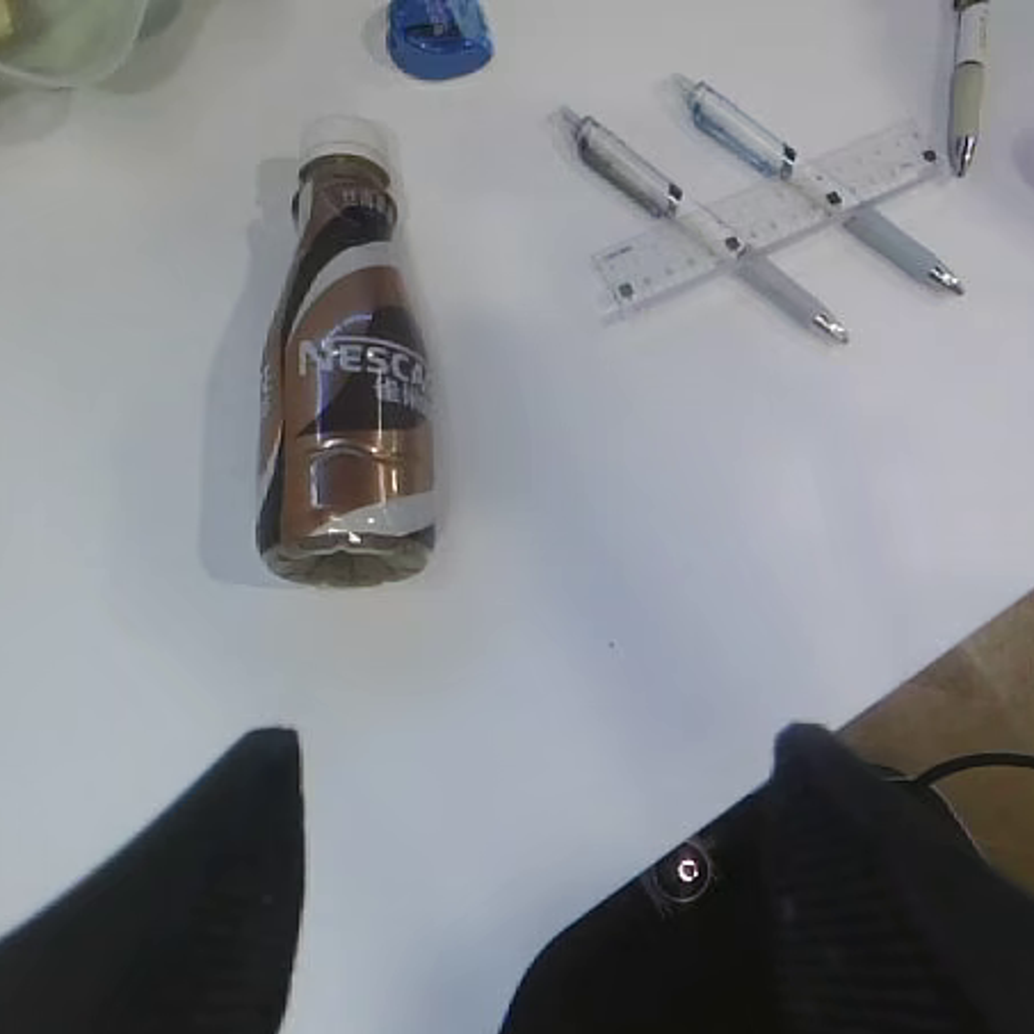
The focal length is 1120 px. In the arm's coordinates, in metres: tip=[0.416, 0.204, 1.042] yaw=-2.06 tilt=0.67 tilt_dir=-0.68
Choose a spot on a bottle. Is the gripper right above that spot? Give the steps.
Bottle: at (345, 519)
Spot straight below the gripper: (403, 831)
Error right in the image ≈ -0.025 m
Error up in the image ≈ 0.091 m
Image right, in the arm's axes = (cos(yaw), sin(yaw)) = (cos(-2.06), sin(-2.06)) = (-0.470, -0.883)
Image up, in the arm's axes = (-sin(yaw), cos(yaw)) = (0.883, -0.470)
Move = error right * image right + error up * image up = -0.025 * (-0.470, -0.883) + 0.091 * (0.883, -0.470) = (0.092, -0.021) m
New position = tip + move = (0.416, 0.204) + (0.092, -0.021) = (0.508, 0.183) m
Distance to move = sqrt(0.092^2 + (-0.021)^2) = 0.094 m
Lined up (within 0.02 m)? 0.094 >= 0.02, so no
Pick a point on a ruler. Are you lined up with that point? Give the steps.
Ruler: at (649, 268)
Spot straight below the gripper: (403, 831)
Error right in the image ≈ 0.087 m
Error up in the image ≈ 0.212 m
Image right, in the arm's axes = (cos(yaw), sin(yaw)) = (cos(-2.06), sin(-2.06)) = (-0.470, -0.883)
Image up, in the arm's axes = (-sin(yaw), cos(yaw)) = (0.883, -0.470)
Move = error right * image right + error up * image up = 0.087 * (-0.470, -0.883) + 0.212 * (0.883, -0.470) = (0.146, -0.176) m
New position = tip + move = (0.416, 0.204) + (0.146, -0.176) = (0.562, 0.028) m
Distance to move = sqrt(0.146^2 + (-0.176)^2) = 0.229 m
Lined up (within 0.02 m)? 0.229 >= 0.02, so no
